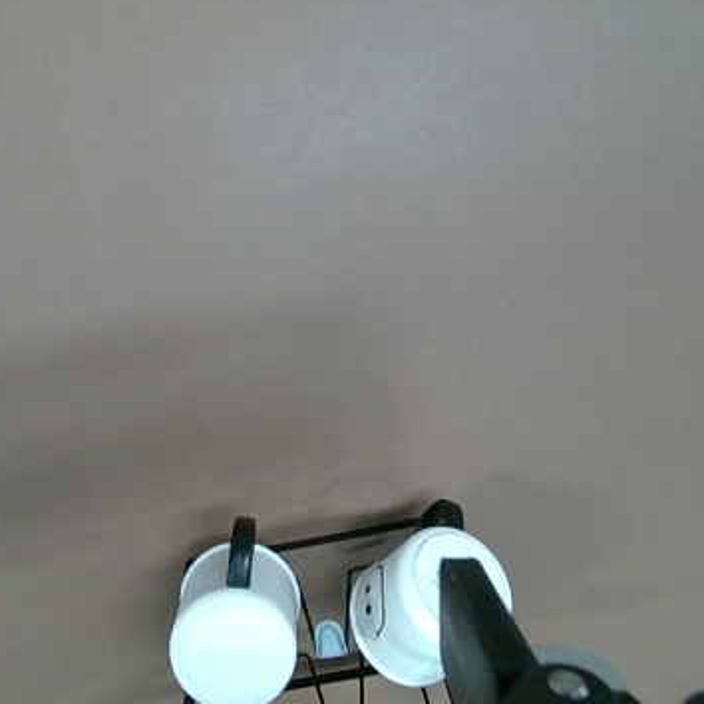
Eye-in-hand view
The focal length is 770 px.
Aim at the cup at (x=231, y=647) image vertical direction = down
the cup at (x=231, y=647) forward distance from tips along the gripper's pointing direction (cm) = 33
